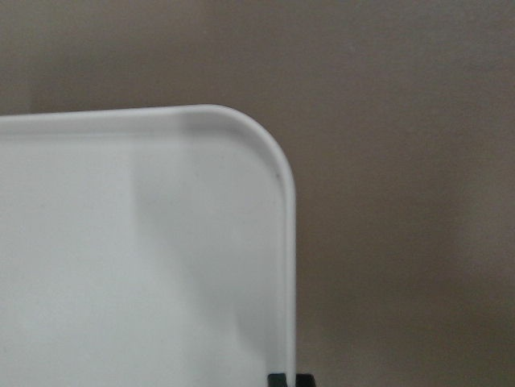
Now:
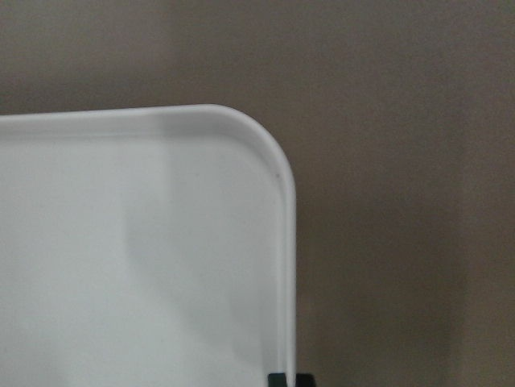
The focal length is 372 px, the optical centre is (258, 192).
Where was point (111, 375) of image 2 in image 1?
out of view
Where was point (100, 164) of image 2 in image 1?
out of view
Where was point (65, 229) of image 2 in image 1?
out of view
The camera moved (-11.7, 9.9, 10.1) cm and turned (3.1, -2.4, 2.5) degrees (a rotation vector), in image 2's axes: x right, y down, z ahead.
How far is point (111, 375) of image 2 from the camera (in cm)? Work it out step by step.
Same point in image 1: out of view, so can't triangulate
Estimated depth ≈ 19.6 cm
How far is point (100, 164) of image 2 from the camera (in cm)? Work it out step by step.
Same point in image 1: out of view, so can't triangulate
Estimated depth ≈ 19.8 cm
